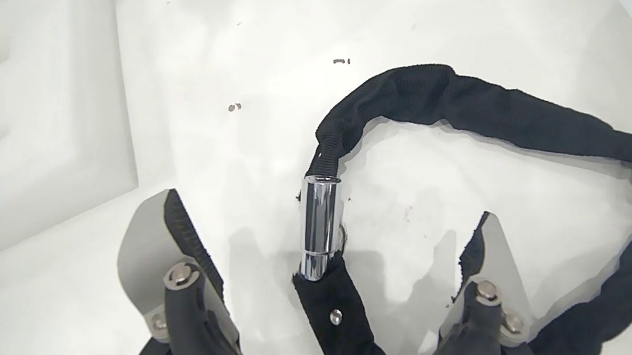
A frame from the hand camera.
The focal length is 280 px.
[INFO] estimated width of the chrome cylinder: 0.020 metres
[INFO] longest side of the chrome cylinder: 0.048 metres
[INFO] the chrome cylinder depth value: 0.128 metres
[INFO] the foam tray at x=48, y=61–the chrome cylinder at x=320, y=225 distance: 0.224 metres
